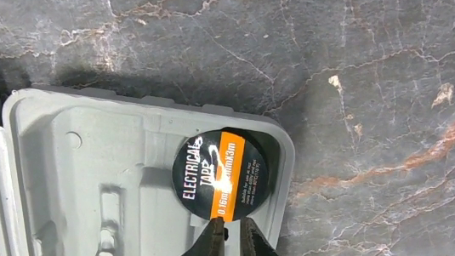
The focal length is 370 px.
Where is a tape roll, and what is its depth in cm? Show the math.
Position in the image: (220, 173)
Endpoints: (173, 175), (268, 175)
Size in the image = 268 − 173 = 95 px
True size ≈ 4.1 cm
Distance from the camera = focal length × true size ÷ size in the image = 370 × 4.1 ÷ 95 = 16.0 cm
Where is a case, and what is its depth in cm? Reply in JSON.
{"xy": [28, 206], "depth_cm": 17.2}
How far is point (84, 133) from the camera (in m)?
0.171
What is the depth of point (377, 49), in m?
0.152
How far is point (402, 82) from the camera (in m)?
0.157
